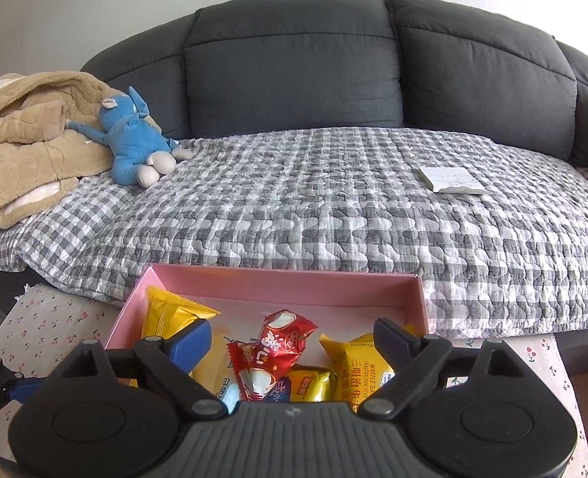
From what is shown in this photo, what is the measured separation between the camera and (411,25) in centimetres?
55.5

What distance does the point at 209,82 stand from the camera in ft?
2.155

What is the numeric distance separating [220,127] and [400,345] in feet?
2.327

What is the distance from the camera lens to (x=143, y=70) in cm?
69.3

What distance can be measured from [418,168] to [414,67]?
1.287ft

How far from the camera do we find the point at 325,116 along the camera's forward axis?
644 millimetres

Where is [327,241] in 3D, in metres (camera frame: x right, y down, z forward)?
(0.032, 0.002, 0.281)

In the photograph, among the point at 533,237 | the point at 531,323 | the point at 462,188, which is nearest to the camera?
the point at 531,323

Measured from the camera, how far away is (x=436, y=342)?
3.31 inches

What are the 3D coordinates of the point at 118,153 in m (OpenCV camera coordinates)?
(-0.394, -0.199, 0.550)

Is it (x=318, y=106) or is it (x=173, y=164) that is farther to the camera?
(x=318, y=106)

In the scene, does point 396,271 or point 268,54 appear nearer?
point 396,271

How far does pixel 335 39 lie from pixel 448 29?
0.306m

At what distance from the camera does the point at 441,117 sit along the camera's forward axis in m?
0.604

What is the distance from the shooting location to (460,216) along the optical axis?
10.87 inches

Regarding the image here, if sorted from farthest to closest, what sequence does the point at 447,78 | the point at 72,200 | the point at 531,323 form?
the point at 447,78
the point at 72,200
the point at 531,323

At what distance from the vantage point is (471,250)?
0.248m

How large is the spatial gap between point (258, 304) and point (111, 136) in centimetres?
59.2

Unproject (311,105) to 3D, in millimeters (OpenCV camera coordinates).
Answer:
(43, -317, 638)

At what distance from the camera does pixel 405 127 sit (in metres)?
0.676

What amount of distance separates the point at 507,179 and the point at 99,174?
863 mm

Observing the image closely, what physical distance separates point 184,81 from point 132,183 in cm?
36.0

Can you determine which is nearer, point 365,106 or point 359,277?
point 359,277
